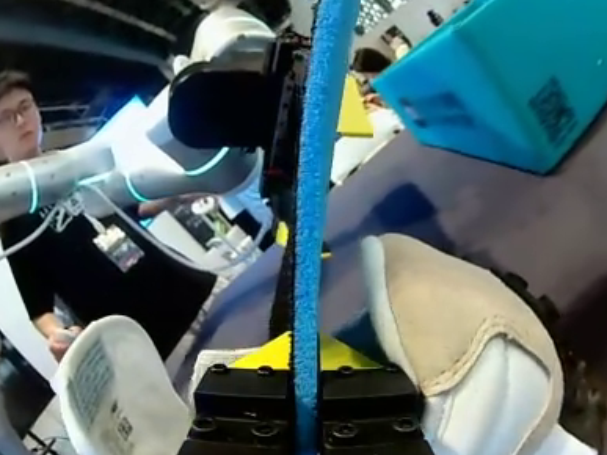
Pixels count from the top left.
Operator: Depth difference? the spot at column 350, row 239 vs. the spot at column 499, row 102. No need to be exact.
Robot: About 11 inches
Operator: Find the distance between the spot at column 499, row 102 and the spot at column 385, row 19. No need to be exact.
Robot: About 309 inches
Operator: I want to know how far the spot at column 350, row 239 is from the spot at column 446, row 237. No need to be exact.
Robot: About 8 inches
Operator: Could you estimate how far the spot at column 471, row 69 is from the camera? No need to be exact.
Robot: About 8 inches
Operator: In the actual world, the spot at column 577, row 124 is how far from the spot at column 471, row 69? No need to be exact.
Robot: About 4 inches
